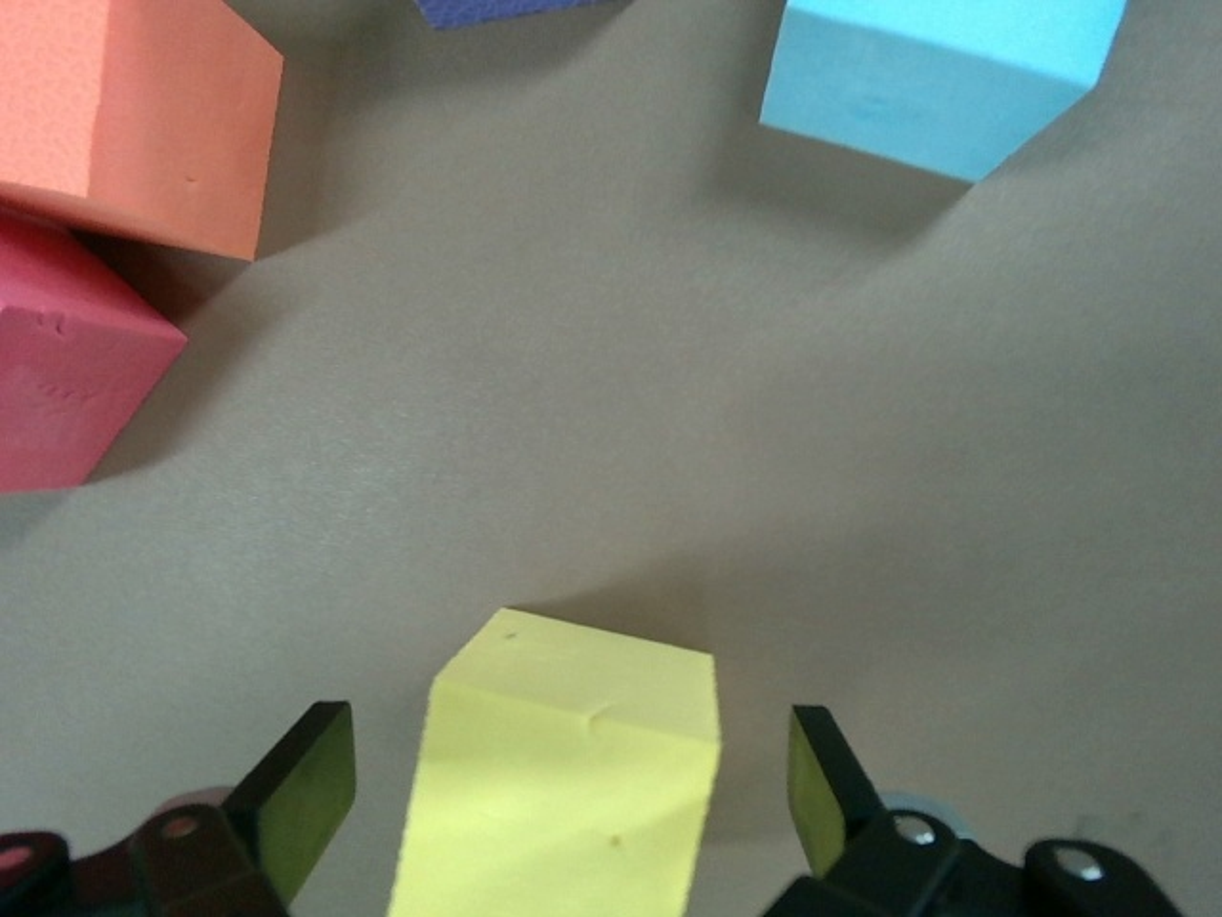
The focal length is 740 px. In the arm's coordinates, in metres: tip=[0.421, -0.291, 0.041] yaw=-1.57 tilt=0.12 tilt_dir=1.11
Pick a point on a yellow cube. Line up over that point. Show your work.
Yellow cube: at (566, 784)
Spot straight below the gripper: (570, 746)
Offset right in the picture ≈ 0.001 m
Offset up in the picture ≈ -0.003 m
Picture right, in the arm's axes = (cos(yaw), sin(yaw)) = (cos(-1.57), sin(-1.57)) = (0.001, -1.000)
Picture up, in the arm's axes = (-sin(yaw), cos(yaw)) = (1.000, 0.001)
Move = offset right * picture right + offset up * picture up = 0.001 * (0.001, -1.000) + (-0.003) * (1.000, 0.001) = (-0.003, -0.001) m
New position = tip + move = (0.421, -0.291) + (-0.003, -0.001) = (0.418, -0.292) m
Distance to move = sqrt((-0.003)^2 + (-0.001)^2) = 0.003 m
Lined up before moving (within 0.02 m)? 0.003 < 0.02, so yes
